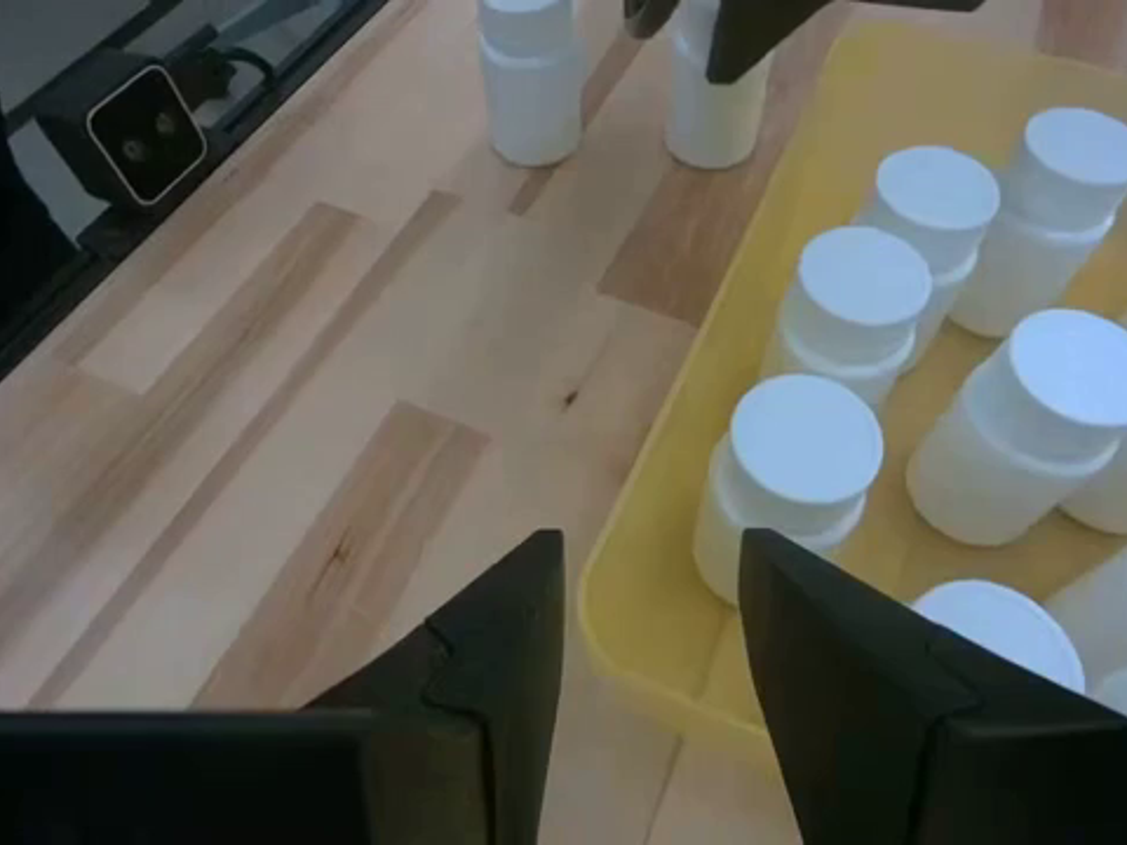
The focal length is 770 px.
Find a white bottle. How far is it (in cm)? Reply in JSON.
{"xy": [1050, 402], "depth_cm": 18.2}
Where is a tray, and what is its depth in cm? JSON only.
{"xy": [919, 85], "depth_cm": 27.8}
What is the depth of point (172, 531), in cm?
24.8
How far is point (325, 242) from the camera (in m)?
0.313
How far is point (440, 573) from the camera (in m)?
0.238
